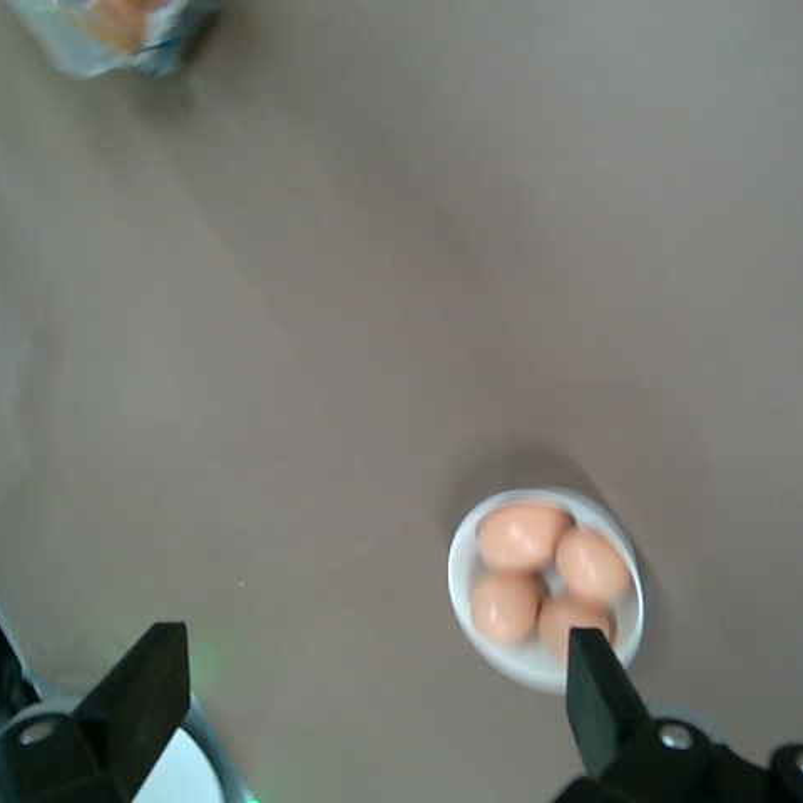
In the photo, the white bowl seen at (509,661) is found to the right of the gripper.
Aligning the fingers with the white bowl seen at (509,661), as seen in the wrist camera, takes a vertical move of 12.7 centimetres down.
